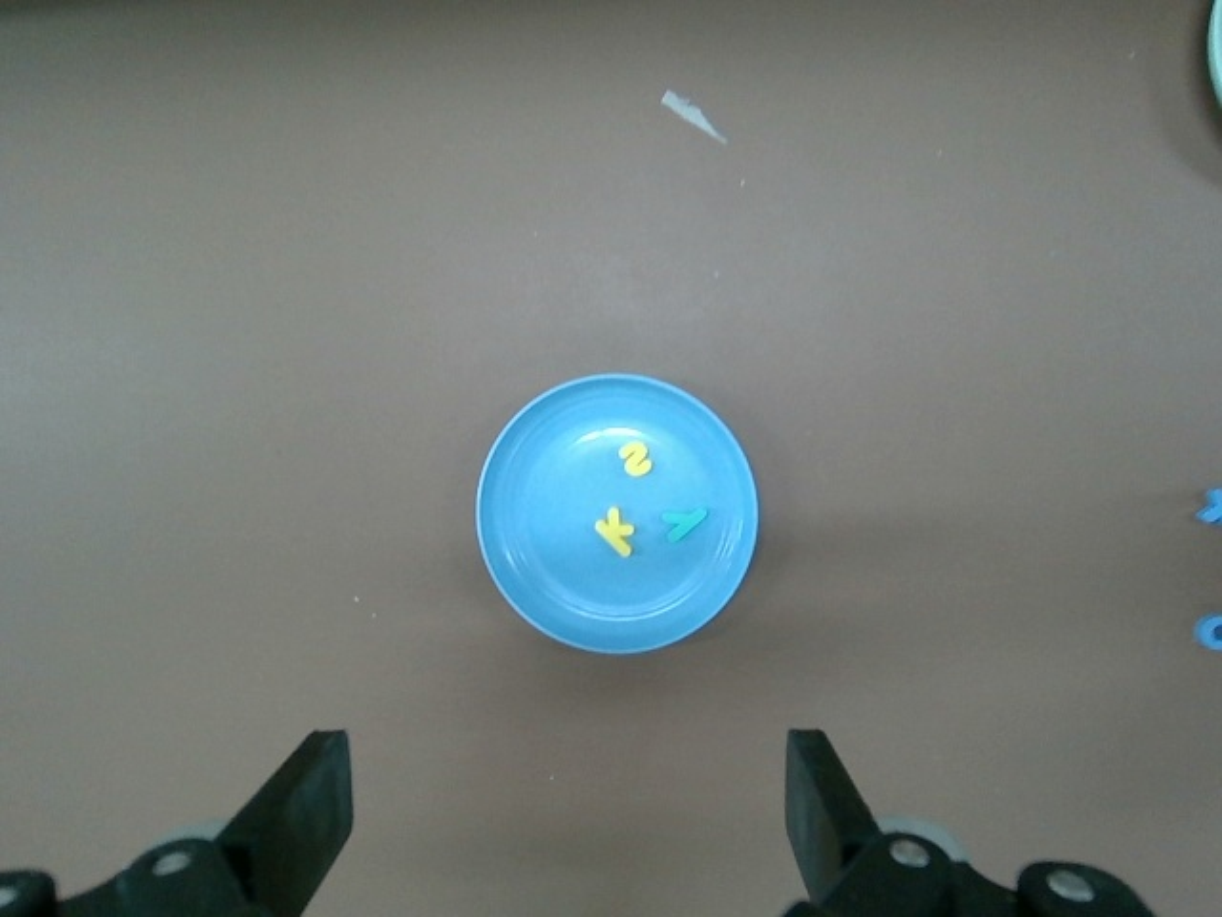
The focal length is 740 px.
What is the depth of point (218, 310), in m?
0.55
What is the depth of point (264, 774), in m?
0.58
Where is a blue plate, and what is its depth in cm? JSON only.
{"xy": [617, 507], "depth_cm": 53.4}
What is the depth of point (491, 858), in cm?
57.2
